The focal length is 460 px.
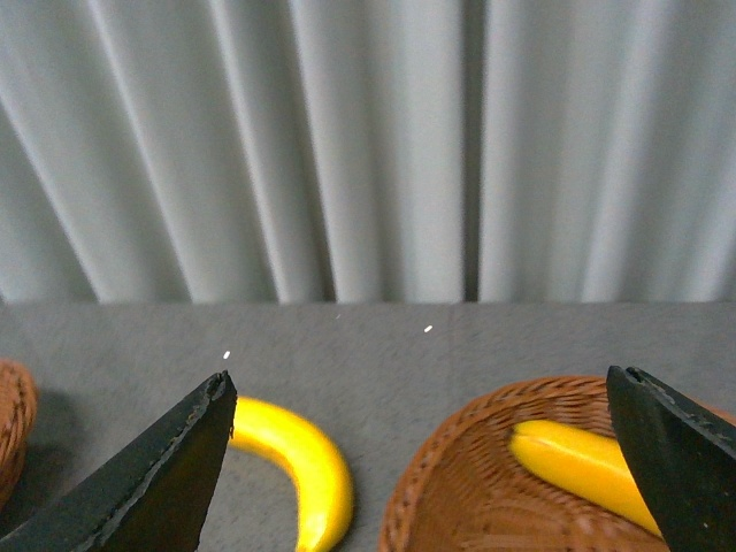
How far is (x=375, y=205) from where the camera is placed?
0.521 m

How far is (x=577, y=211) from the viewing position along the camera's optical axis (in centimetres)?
49.3

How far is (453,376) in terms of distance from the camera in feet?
1.507

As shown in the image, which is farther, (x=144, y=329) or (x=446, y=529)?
(x=144, y=329)

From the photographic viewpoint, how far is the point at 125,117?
520mm

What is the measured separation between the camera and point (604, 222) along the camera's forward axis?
47.9cm

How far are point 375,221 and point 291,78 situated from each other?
175 millimetres

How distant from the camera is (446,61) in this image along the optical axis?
0.414 metres

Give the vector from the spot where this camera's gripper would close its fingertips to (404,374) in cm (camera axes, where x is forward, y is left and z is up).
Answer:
(37.2, -2.9, -7.3)

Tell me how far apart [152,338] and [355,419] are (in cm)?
31.1

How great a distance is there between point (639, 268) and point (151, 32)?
573 mm

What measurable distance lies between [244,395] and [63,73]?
390 mm

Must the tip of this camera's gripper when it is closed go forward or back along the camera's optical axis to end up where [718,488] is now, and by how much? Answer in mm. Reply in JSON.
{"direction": "back", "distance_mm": 28}

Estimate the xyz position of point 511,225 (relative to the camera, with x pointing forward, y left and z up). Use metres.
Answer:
(0.493, -0.154, 0.060)

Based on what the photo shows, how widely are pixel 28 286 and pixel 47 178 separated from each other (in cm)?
20.3

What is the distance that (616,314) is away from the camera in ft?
1.709

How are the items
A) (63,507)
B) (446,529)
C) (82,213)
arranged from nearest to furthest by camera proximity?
(63,507), (446,529), (82,213)

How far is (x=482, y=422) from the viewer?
326mm

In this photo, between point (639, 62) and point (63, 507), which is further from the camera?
point (639, 62)

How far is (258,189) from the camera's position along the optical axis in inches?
19.65

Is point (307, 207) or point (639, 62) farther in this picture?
point (307, 207)

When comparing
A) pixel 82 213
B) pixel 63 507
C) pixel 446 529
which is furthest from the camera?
pixel 82 213

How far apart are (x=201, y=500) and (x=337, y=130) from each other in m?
0.427

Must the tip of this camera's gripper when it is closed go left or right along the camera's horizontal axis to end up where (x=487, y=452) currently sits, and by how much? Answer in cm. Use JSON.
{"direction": "right", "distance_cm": 7.7}

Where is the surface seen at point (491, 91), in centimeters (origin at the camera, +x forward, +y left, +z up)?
(42.0, -11.3, 17.5)

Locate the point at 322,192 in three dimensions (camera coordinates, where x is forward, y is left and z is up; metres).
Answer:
(0.506, 0.051, 0.098)

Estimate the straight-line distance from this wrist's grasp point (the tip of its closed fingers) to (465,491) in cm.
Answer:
25.3
